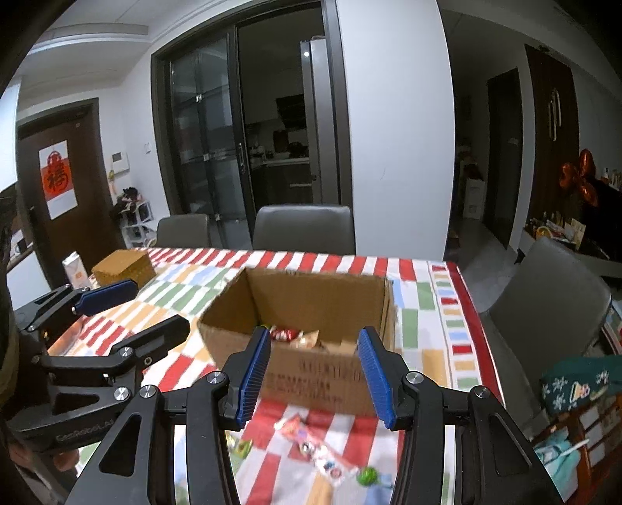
Query: Can you tell me which is farther away, the spot at [470, 268] or the spot at [431, 281]?
A. the spot at [470, 268]
B. the spot at [431, 281]
Result: A
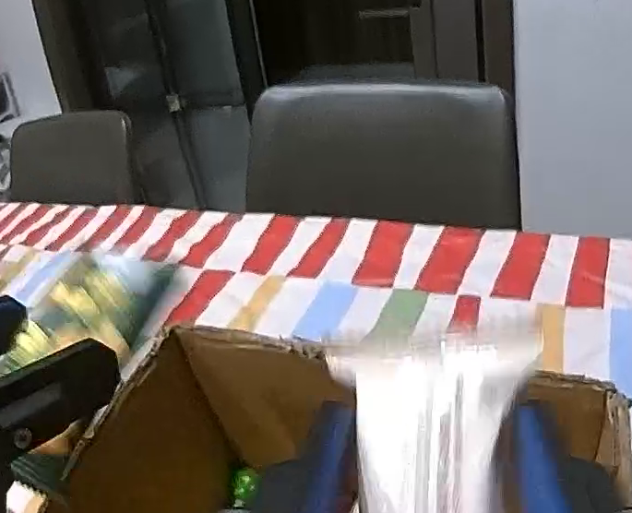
Query: Can you tell me which is farther away, the spot at [89, 379] or the spot at [266, 181]?
A. the spot at [89, 379]
B. the spot at [266, 181]
Result: B
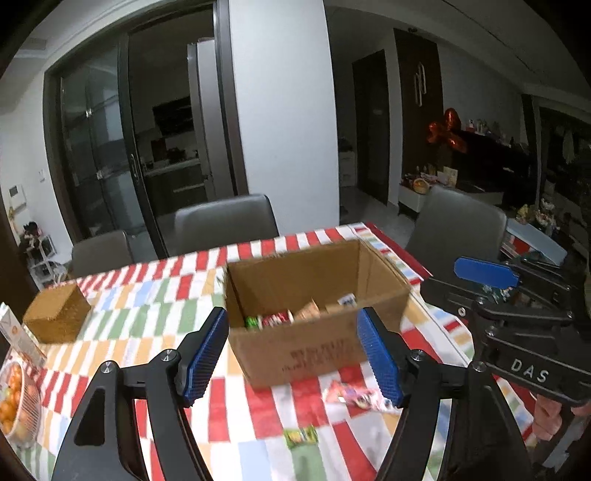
Query: Can you tell me which is farther away, the spot at [470, 181] or the spot at [350, 194]?
A. the spot at [350, 194]
B. the spot at [470, 181]
Result: A
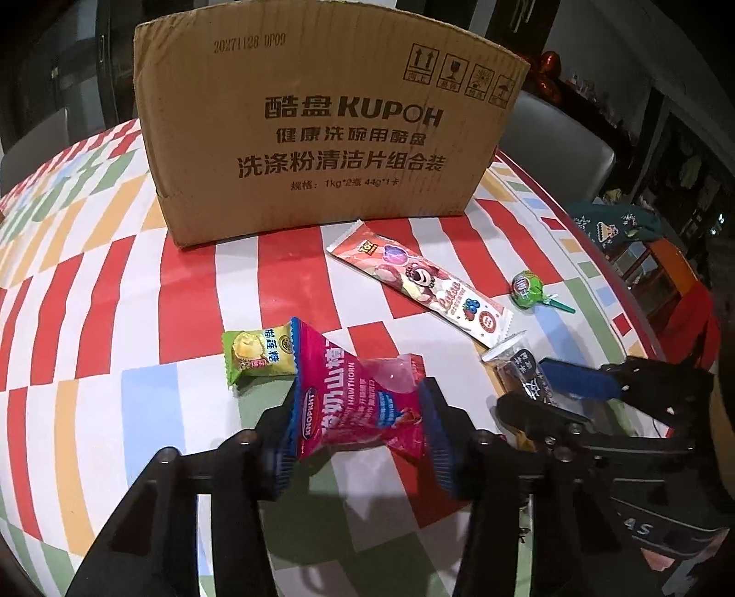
Query: Can you tell me which is farther away, the spot at [337, 167] or the spot at [282, 445]?
A. the spot at [337, 167]
B. the spot at [282, 445]
Result: A
